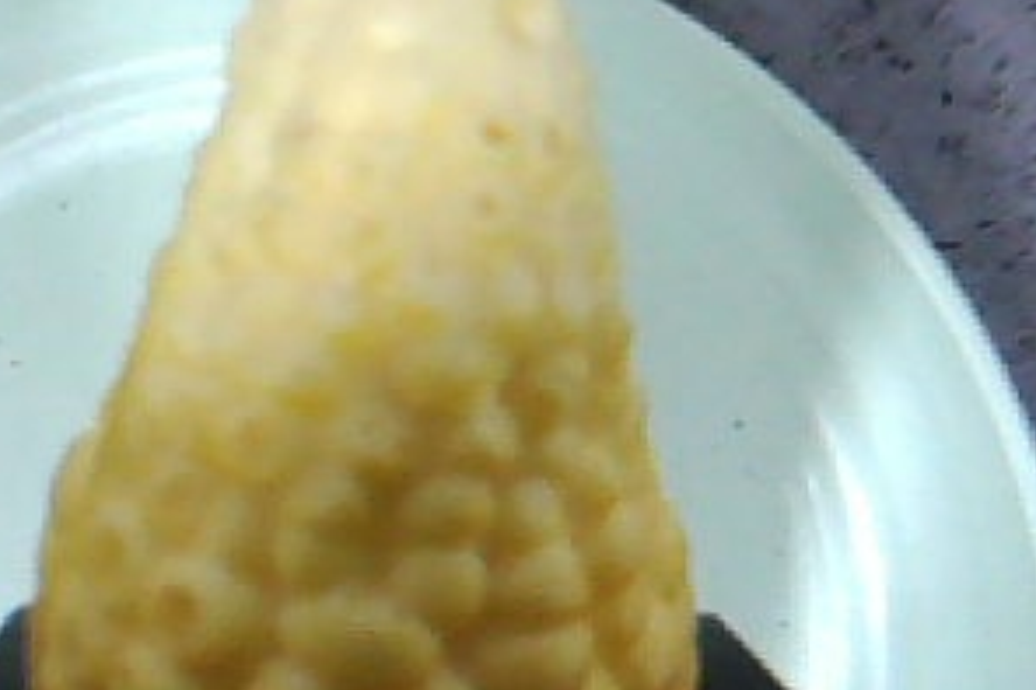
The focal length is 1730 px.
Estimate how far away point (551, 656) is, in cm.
8.8
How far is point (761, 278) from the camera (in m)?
0.213
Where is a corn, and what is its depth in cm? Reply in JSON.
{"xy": [362, 614], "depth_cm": 8.5}
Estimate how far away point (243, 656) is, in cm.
8.6
